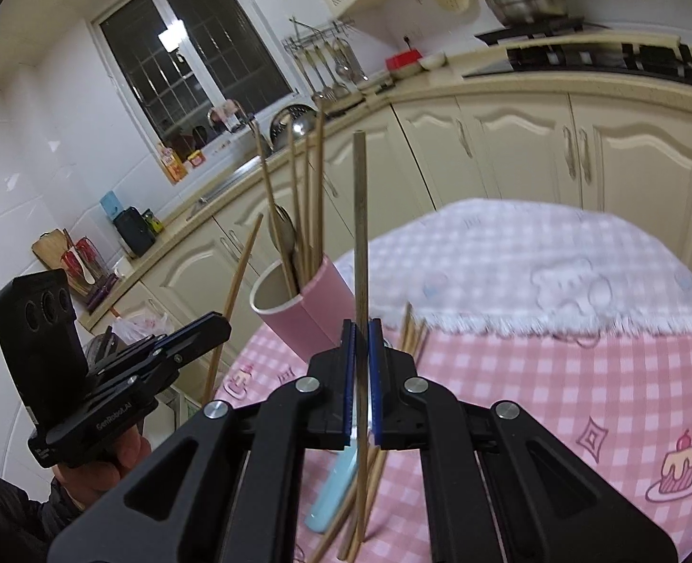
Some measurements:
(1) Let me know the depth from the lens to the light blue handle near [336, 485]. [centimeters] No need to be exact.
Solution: 20 centimeters
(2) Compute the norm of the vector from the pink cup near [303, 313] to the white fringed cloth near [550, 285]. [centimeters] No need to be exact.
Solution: 22 centimeters
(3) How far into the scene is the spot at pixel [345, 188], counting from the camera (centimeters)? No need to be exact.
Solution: 117 centimeters
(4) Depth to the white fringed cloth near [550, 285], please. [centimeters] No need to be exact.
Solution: 23 centimeters
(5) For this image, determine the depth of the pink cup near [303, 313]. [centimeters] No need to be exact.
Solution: 23 centimeters
